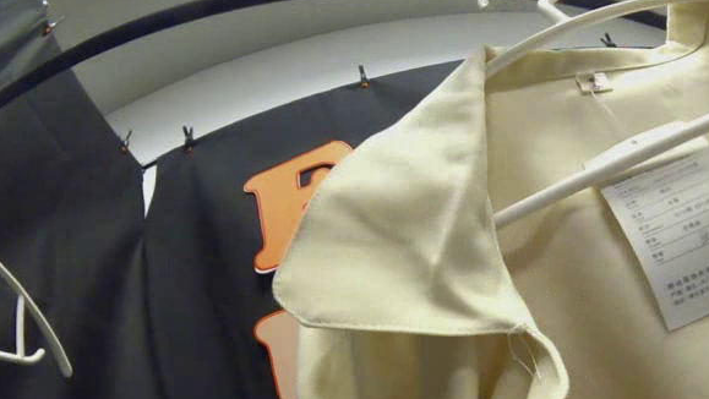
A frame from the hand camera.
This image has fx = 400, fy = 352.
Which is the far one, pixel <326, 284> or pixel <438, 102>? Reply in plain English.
Given pixel <326, 284> and pixel <438, 102>, the farther one from the lens is pixel <438, 102>.
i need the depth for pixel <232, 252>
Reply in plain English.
The picture puts pixel <232, 252> at a depth of 0.841 m.
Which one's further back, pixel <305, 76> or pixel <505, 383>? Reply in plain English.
Depth comparison of pixel <305, 76> and pixel <505, 383>: the farther is pixel <305, 76>.
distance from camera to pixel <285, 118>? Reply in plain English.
From where the picture was taken, pixel <285, 118> is about 1.082 m away.
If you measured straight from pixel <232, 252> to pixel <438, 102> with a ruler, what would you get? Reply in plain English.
Between pixel <232, 252> and pixel <438, 102>, the distance is 0.748 m.
